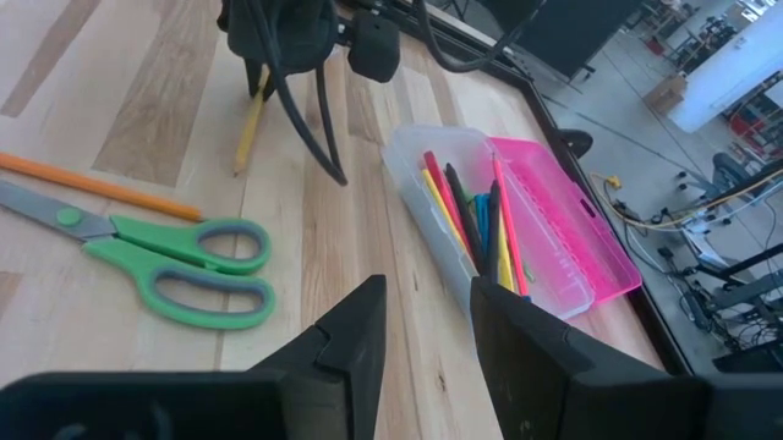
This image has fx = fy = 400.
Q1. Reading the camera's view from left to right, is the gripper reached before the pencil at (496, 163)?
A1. Yes.

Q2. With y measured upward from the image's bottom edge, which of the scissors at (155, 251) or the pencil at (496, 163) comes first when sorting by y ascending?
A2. The scissors.

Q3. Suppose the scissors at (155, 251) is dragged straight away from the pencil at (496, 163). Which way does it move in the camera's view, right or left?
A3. Left.

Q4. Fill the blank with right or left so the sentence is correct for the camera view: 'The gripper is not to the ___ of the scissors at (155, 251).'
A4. Left.

